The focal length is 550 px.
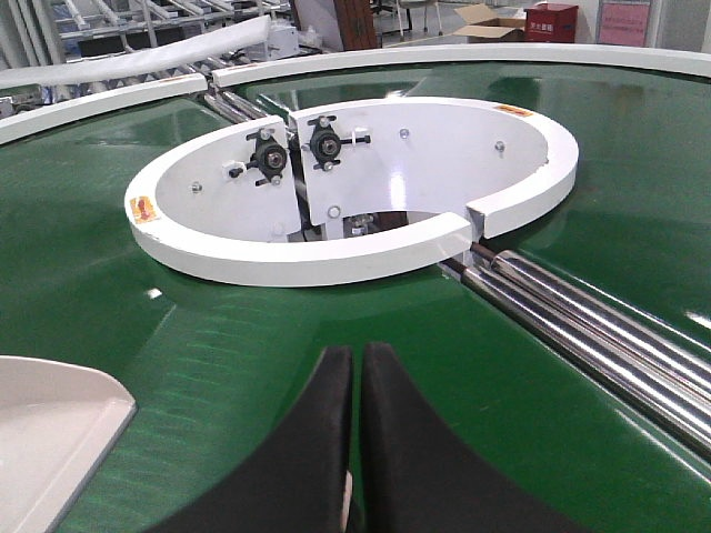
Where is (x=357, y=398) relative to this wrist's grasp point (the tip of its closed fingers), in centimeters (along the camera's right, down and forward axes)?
(0.1, 8.7, 30.9)

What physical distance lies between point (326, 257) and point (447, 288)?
0.12 metres

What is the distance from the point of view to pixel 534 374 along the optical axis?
0.44 metres

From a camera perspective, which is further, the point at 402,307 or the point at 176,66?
the point at 176,66

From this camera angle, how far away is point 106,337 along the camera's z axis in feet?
1.75

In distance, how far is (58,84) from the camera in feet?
5.92

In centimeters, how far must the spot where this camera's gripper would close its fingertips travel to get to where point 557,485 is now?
29.0

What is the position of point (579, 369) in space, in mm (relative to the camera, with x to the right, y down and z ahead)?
(181, 98, 450)

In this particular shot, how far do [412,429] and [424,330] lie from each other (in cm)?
41.5

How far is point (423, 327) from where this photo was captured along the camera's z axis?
0.50 m

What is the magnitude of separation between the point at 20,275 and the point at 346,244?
0.40 m

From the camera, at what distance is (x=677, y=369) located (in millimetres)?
432

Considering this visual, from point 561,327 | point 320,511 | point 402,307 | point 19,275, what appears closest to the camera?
point 320,511

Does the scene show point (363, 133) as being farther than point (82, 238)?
Yes

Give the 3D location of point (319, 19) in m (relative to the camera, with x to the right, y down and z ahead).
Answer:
(-0.139, -0.862, 2.074)

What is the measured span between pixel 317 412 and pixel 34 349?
533mm

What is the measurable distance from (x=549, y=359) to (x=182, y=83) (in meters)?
1.23

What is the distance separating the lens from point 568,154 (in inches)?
28.63

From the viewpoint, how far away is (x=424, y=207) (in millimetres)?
1100

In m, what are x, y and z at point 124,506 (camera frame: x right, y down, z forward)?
(-0.154, 0.172, 0.369)

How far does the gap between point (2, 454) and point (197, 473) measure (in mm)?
158

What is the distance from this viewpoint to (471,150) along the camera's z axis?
3.258ft

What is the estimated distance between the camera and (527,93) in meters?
1.16

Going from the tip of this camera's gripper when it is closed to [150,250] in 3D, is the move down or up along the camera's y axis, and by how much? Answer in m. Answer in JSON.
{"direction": "up", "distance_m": 0.028}

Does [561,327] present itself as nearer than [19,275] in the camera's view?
Yes

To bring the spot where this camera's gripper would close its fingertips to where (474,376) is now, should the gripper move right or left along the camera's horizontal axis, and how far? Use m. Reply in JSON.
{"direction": "right", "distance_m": 0.095}

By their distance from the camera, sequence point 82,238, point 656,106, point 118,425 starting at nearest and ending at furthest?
point 118,425 < point 82,238 < point 656,106
